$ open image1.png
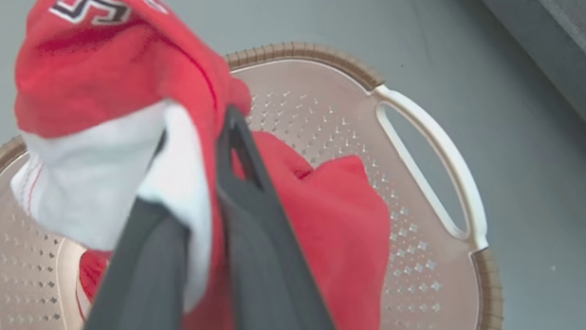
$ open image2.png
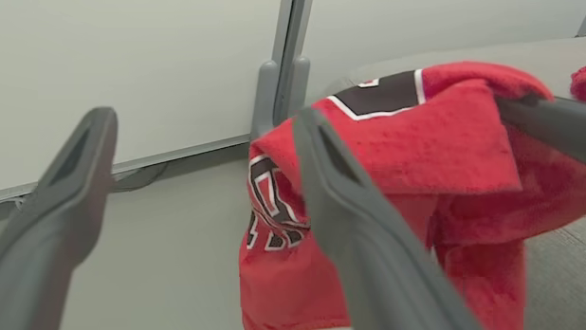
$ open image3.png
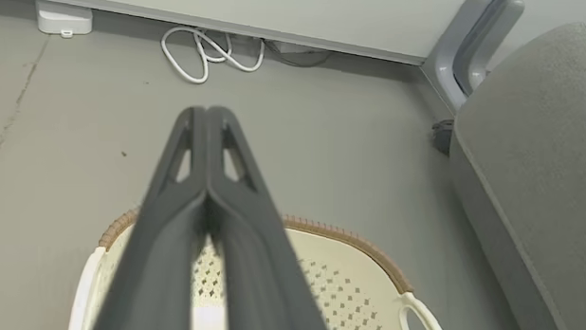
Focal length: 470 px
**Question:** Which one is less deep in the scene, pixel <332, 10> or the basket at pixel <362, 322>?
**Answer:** the basket at pixel <362, 322>

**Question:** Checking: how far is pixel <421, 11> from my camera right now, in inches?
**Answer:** 33.4 inches

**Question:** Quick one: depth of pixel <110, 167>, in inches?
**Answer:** 23.9 inches

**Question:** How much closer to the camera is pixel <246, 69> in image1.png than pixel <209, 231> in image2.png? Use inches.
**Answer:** 19.8 inches

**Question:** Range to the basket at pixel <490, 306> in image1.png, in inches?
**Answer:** 10.9 inches

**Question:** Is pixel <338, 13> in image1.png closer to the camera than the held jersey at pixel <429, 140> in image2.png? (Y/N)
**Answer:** N

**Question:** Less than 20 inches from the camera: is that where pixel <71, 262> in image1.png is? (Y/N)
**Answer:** Y

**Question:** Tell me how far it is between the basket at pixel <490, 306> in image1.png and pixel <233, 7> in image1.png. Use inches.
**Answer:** 14.7 inches

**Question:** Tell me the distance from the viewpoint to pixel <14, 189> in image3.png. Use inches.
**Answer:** 21.1 inches

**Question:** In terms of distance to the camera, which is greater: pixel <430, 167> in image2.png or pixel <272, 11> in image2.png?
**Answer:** pixel <272, 11> in image2.png

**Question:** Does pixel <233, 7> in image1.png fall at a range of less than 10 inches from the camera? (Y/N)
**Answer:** N

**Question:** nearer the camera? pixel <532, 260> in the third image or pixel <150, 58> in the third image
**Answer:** pixel <532, 260> in the third image

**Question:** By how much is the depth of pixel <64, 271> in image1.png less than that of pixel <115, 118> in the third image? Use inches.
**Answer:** 11.3 inches

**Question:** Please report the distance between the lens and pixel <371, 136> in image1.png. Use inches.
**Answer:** 13.3 inches

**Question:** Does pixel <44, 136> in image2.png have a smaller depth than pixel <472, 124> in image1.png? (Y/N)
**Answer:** N

